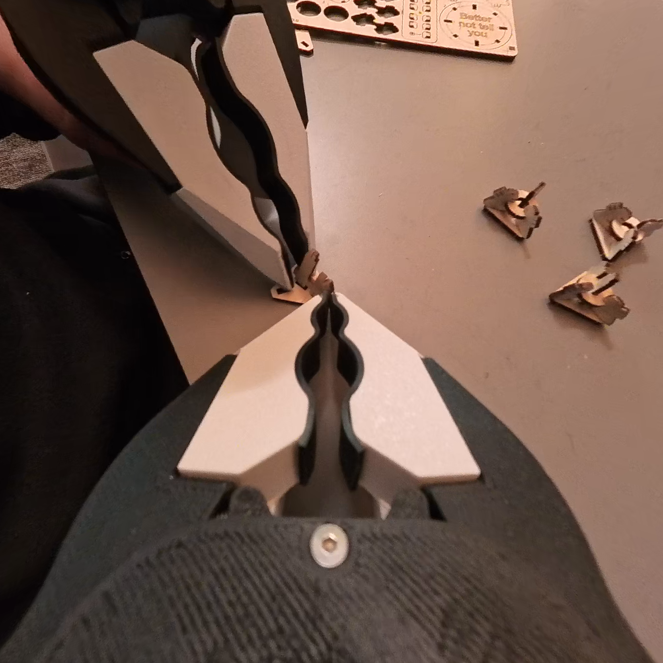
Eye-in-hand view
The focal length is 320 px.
Q: Please verify whether the lens is less than 10 centimetres from point [451, 168]. (yes/no)
A: no
Q: How much more remote from the camera is point [562, 292] than point [283, 4] in centimetres? Reply in plain English.
A: Relative to point [283, 4], point [562, 292] is further back by 4.1 centimetres.
Q: Along the viewing direction, how far away is point [202, 111] in centimetres? Reply in plain English.
A: The camera's distance to point [202, 111] comes out to 11.1 centimetres.
Q: How far off is point [14, 566] from whoever took this picture in centimetres? Reply in plain English.
A: Point [14, 566] lies at roughly 12.5 centimetres from the camera.
Q: Is point [312, 515] at less than 30 centimetres from the camera? (yes/no)
A: yes
Q: what is distance of point [166, 46] to the camera
Give it in centimetres. Reply in plain English.
A: The z-distance from the camera to point [166, 46] is 11.5 centimetres.
Q: Measure point [166, 46] to point [283, 4], straight line. Give it in centimetres. Reply in plain English.
A: Measured in 3D, the distance from point [166, 46] to point [283, 4] is 4.8 centimetres.
